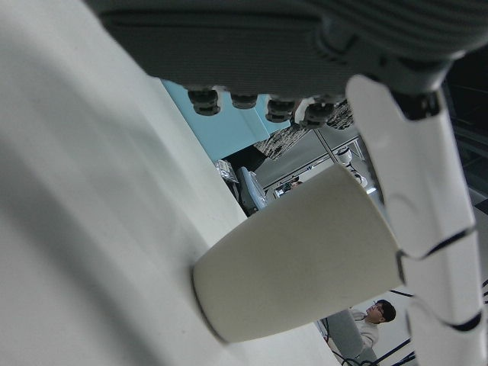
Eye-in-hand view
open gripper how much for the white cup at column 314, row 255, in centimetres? Roughly 6.5 centimetres
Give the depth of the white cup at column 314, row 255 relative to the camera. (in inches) Roughly 6.9 inches
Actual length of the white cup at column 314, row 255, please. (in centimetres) Roughly 10.7 centimetres
